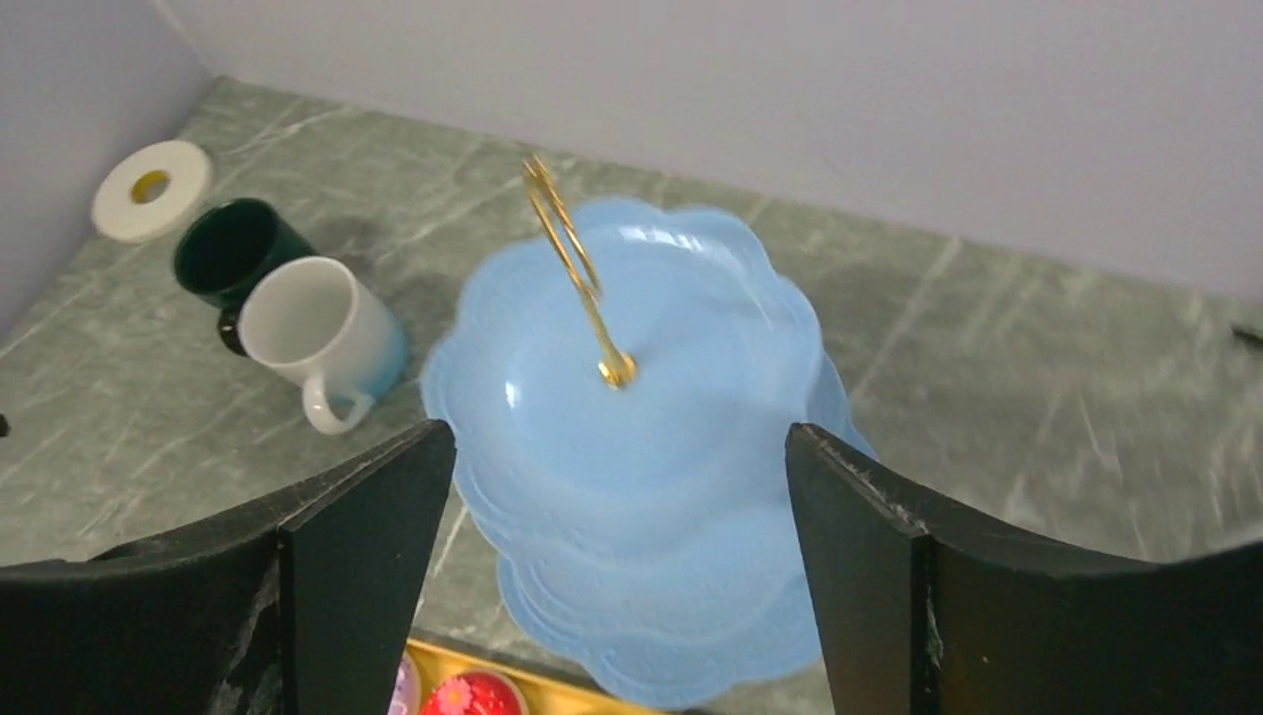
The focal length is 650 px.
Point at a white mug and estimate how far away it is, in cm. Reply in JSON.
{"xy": [349, 323], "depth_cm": 44.0}
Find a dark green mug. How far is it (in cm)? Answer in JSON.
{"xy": [239, 245], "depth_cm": 53.0}
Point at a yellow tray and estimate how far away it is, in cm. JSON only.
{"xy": [444, 663], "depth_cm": 41.4}
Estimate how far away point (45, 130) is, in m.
0.606
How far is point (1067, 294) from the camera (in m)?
0.464
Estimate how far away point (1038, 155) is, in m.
0.416
